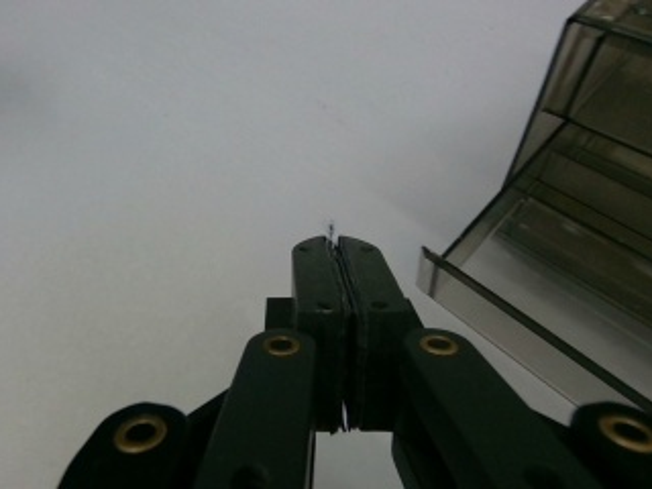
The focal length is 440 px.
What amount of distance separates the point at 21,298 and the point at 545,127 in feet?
0.806

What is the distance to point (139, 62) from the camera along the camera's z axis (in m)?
0.310

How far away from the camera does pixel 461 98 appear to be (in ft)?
0.854

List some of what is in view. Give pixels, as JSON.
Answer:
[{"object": "box", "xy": [622, 194]}]

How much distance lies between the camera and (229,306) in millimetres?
202

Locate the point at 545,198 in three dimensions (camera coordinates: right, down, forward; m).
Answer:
(0.101, -0.021, 0.213)

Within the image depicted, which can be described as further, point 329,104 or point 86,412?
point 329,104

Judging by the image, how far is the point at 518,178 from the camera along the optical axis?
17.2 centimetres

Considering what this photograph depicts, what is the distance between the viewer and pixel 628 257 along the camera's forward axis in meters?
0.197

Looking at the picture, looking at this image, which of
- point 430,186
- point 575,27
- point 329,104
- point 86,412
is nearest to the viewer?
point 575,27

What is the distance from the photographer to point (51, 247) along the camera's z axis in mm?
229

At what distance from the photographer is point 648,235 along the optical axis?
19.9 cm

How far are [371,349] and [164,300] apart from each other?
0.155 metres

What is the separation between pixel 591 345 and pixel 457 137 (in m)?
0.121

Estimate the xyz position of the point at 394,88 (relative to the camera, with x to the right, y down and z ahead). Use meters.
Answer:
(0.040, -0.094, 0.270)

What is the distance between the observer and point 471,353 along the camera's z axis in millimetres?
70

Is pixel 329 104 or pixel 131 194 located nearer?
pixel 131 194

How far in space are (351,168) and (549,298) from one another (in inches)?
4.43
